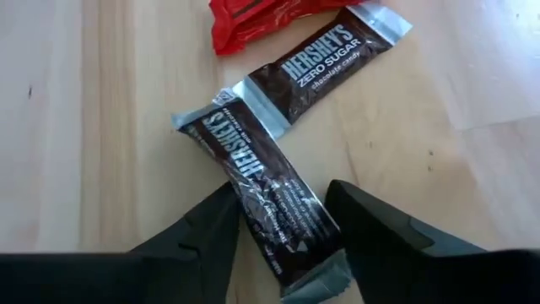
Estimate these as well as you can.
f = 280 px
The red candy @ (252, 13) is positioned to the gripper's left.
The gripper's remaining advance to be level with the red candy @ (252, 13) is 0.024m.
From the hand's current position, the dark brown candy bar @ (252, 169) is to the left.
